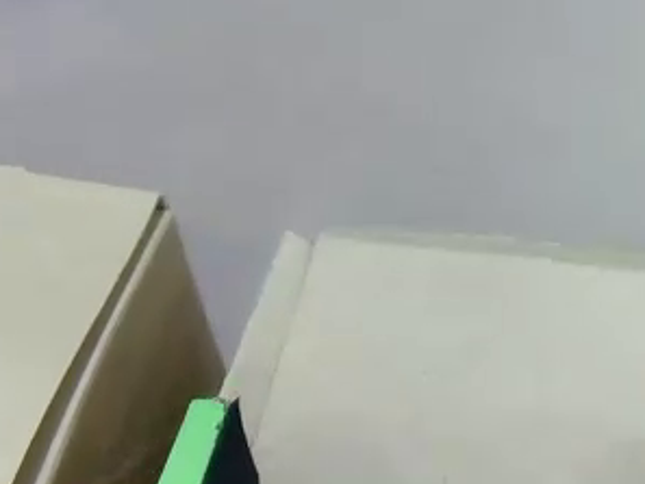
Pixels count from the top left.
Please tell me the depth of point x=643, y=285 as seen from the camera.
17.0cm

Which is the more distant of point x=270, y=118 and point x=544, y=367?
point x=270, y=118

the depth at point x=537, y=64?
35.2cm

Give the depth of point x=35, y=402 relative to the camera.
14.9cm

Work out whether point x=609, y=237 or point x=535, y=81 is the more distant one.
point x=535, y=81

